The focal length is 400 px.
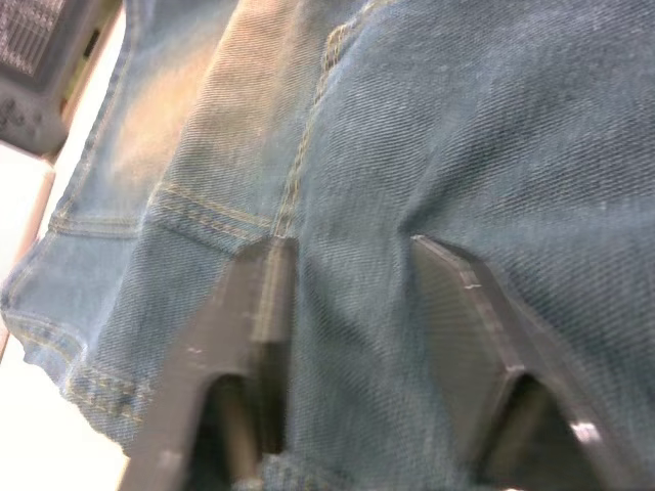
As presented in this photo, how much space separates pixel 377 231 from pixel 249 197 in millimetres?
52

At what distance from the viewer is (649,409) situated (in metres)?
0.07

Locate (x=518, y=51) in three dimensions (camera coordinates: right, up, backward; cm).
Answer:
(4.6, 4.6, -9.4)

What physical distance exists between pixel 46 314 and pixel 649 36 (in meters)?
0.32

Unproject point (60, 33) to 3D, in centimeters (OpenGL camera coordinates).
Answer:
(-22.4, 17.9, -33.6)

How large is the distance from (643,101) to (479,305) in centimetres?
5.3

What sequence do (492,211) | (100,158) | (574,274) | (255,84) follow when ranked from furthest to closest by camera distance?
1. (100,158)
2. (255,84)
3. (492,211)
4. (574,274)

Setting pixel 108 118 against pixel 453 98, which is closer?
pixel 453 98

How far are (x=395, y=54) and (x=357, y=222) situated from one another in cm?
5.0

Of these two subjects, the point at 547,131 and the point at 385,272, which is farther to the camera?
the point at 385,272

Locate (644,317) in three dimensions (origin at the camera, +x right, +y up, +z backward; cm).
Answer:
(5.6, -1.3, -7.0)

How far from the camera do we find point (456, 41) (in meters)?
0.11

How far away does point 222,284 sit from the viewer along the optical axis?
7.3cm

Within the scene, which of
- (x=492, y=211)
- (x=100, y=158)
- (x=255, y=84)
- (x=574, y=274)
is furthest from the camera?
(x=100, y=158)

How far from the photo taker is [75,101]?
35.5 cm

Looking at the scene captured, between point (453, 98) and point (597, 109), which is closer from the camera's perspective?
point (597, 109)

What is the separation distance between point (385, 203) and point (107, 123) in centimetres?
25.3

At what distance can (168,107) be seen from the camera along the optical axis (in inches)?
9.39

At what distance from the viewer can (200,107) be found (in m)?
0.17

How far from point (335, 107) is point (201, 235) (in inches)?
2.59

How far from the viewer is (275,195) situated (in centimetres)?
13.8

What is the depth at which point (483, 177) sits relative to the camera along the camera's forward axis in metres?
0.10

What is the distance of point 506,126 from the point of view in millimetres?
90
